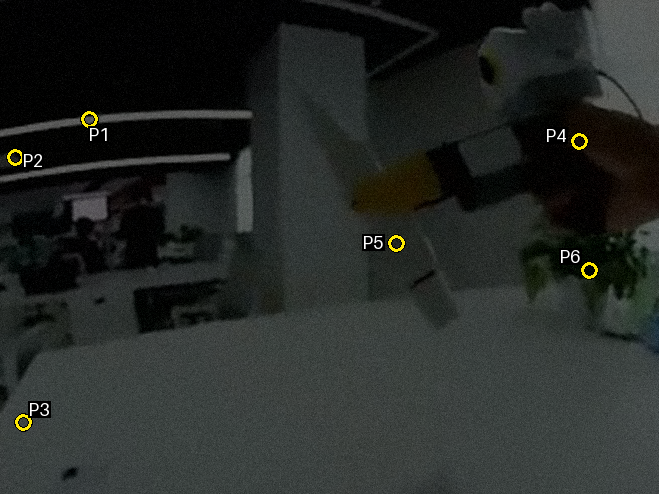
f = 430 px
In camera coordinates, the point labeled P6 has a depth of 0.96 m.
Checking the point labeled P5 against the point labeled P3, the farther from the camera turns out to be the point labeled P3.
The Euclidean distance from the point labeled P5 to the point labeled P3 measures 0.64 m.
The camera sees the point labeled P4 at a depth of 0.22 m.
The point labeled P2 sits 4.30 m from the camera.
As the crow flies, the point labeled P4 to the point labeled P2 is 5.95 m.
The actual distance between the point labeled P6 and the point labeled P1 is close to 4.94 m.
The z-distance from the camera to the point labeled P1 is 4.19 m.
